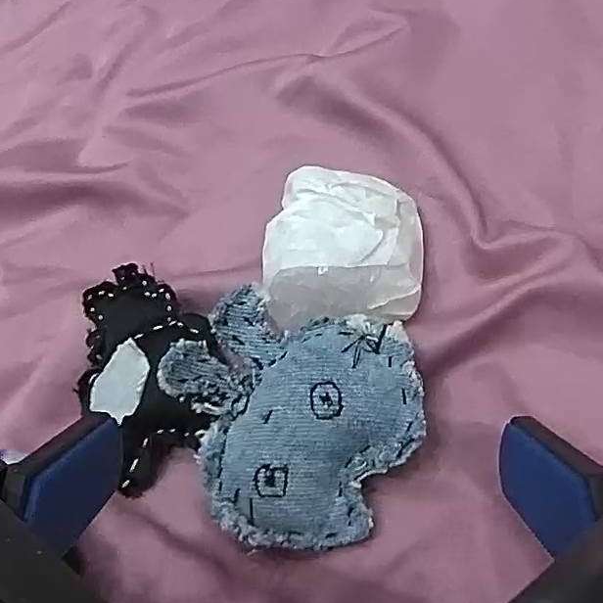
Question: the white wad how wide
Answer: 4.5 centimeters

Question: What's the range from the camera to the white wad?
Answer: 19.4 centimeters

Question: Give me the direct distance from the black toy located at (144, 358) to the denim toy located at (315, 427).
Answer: 6.3 centimeters

